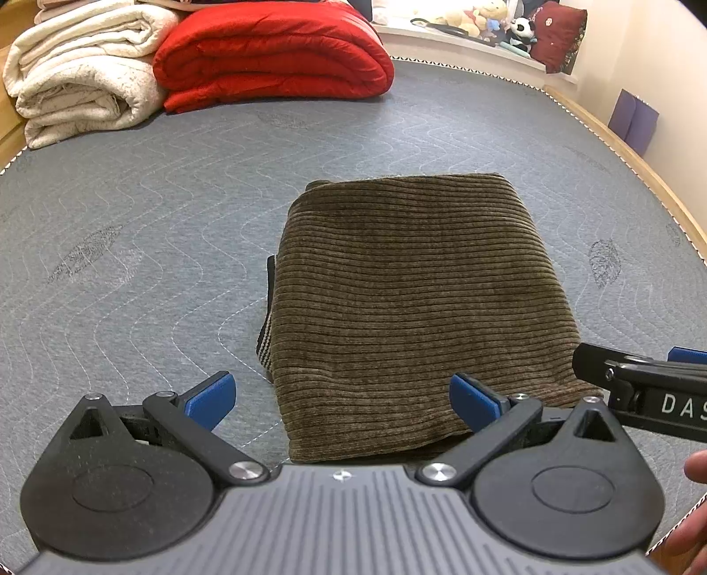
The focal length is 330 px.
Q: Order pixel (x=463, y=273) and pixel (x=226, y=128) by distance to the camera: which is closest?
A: pixel (x=463, y=273)
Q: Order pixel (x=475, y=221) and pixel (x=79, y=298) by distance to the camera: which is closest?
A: pixel (x=475, y=221)
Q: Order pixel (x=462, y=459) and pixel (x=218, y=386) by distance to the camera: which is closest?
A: pixel (x=462, y=459)
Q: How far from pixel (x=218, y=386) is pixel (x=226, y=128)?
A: 66.4 cm
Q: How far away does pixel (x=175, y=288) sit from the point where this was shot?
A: 35.9 cm
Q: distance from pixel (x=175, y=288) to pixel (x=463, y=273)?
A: 31.8 cm
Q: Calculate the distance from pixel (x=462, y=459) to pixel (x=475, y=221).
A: 25.1 cm
